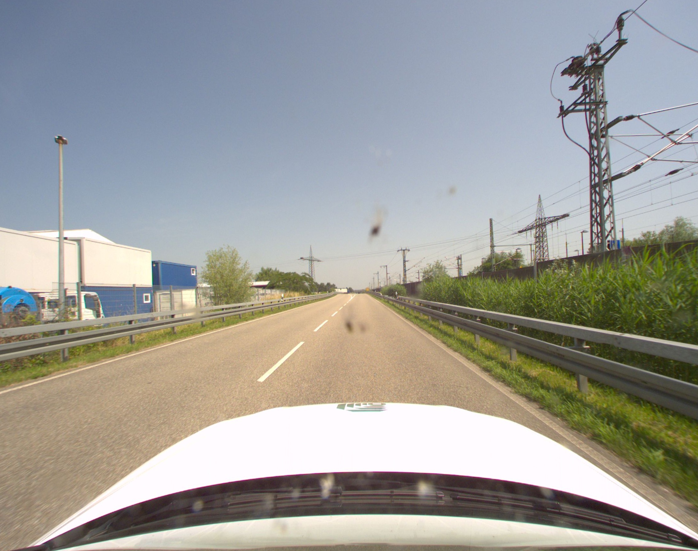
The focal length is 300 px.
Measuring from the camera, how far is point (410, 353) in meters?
7.08

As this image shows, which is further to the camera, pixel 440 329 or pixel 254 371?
pixel 440 329

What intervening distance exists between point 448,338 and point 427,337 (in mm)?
1047

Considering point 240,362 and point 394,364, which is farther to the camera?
point 240,362

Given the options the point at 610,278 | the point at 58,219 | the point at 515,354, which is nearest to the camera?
the point at 610,278

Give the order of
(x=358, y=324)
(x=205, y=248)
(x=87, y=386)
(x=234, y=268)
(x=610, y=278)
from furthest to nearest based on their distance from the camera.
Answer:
(x=234, y=268)
(x=205, y=248)
(x=358, y=324)
(x=610, y=278)
(x=87, y=386)

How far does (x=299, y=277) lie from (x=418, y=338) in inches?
1575

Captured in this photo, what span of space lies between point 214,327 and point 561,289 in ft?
39.3

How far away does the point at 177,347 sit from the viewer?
852 centimetres

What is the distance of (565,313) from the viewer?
670 centimetres

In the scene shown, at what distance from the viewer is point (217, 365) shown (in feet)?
20.5

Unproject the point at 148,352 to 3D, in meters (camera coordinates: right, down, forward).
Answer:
(-5.10, 1.94, 7.77)

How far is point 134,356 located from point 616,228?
16597mm

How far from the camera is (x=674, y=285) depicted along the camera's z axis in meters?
4.51

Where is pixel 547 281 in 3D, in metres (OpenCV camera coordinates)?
(5.04, 0.16, 7.53)

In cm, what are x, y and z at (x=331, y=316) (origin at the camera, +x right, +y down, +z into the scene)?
(-98, 237, 1749)

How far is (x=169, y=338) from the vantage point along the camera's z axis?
9.69 meters

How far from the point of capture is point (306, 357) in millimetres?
6873

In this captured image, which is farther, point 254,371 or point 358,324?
point 358,324

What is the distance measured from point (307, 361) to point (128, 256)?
832 inches

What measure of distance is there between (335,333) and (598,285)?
7.31 m

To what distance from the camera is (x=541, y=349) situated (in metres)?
4.75

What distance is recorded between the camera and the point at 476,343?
7858 mm
